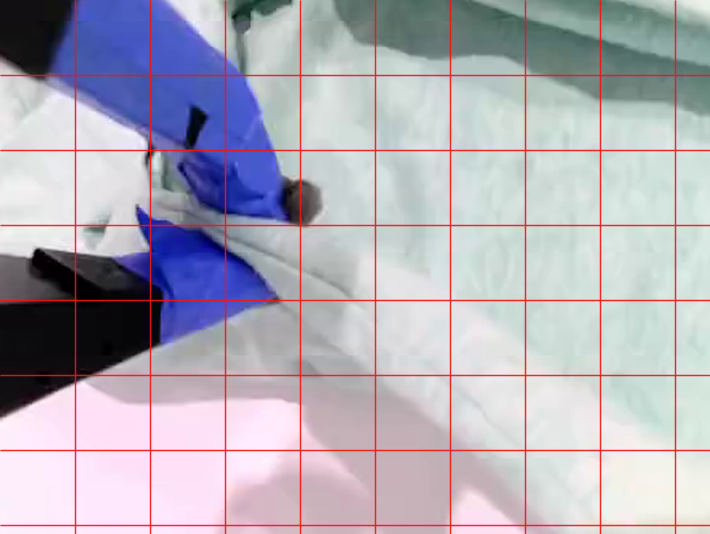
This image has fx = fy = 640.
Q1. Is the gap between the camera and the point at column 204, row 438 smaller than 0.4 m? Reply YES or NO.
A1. YES.

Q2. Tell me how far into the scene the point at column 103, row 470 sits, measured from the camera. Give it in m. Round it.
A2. About 0.18 m.

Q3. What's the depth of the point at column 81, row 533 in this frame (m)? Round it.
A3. About 0.17 m.

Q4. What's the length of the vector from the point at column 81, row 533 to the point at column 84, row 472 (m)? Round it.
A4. About 0.02 m.

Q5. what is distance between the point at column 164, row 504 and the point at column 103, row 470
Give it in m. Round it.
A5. About 0.02 m.

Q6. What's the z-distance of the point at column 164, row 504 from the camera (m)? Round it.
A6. About 0.17 m.

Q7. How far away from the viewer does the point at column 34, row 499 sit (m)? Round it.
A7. About 0.18 m.

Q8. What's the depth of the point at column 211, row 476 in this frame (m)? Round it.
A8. About 0.17 m.

